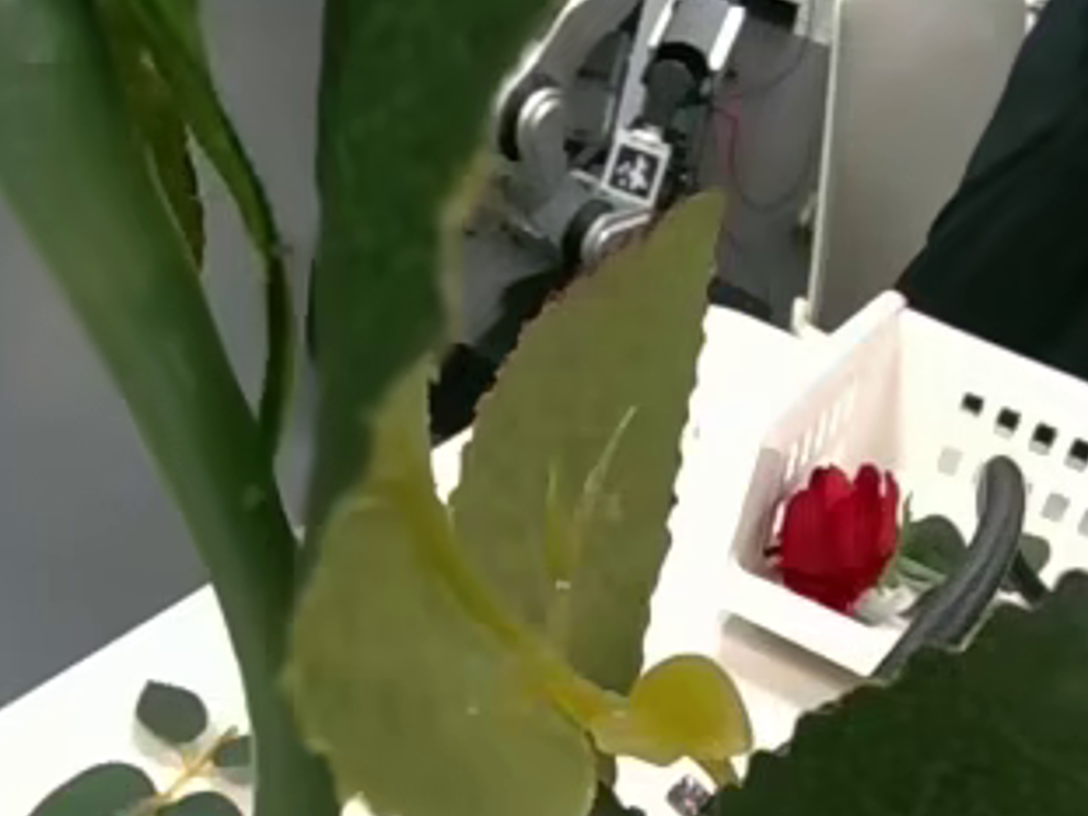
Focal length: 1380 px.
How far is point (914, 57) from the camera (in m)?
1.31
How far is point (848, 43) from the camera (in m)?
1.28
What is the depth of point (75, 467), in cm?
205.3
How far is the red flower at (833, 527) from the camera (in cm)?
76.7
